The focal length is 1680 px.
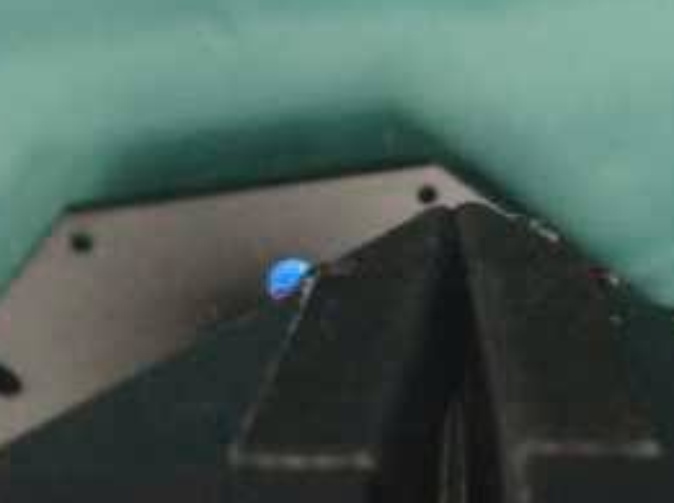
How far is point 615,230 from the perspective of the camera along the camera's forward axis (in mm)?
355

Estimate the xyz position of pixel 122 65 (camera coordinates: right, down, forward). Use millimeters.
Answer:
(-43, -38, 343)

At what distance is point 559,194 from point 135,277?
8.9cm

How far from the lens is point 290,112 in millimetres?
346

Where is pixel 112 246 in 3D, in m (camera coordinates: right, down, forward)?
(-0.045, -0.001, 0.341)

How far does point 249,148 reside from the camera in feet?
1.145

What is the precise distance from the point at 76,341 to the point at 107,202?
0.029 meters

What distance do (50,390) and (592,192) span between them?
12.0cm

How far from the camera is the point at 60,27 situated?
0.340 m

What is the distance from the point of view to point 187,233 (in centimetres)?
34.0

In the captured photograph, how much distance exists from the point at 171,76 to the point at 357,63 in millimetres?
38

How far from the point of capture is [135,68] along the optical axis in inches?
13.52

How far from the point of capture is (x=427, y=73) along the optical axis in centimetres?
34.2

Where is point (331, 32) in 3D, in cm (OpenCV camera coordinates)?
(-0.1, -4.4, 34.0)

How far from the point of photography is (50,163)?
1.154 feet

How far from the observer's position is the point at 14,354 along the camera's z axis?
0.351 meters

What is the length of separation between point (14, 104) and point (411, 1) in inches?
3.30
